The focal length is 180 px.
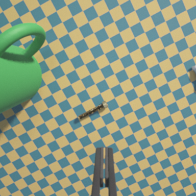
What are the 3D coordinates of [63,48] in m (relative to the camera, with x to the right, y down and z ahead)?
(-0.041, -0.060, 0.215)

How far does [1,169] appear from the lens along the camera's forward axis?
0.809 ft

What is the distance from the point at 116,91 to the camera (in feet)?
0.735

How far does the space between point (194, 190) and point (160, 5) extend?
10.04 inches

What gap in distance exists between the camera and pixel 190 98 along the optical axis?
8.82 inches

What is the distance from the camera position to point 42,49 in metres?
0.216

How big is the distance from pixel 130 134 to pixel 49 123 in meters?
0.109

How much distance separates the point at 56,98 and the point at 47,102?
0.013 metres

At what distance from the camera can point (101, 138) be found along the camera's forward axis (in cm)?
23.6

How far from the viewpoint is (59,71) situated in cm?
22.0

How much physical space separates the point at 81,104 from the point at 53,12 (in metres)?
0.115

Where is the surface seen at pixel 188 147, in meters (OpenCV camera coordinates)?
(0.125, 0.068, 0.237)

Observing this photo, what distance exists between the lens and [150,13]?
20.6cm

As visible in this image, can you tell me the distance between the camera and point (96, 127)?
0.233m

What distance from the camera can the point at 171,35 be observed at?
8.27 inches

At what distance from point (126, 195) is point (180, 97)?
15.9cm

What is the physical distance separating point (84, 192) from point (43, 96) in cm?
14.7

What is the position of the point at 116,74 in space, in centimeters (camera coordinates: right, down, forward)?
(2.3, -2.9, 22.0)
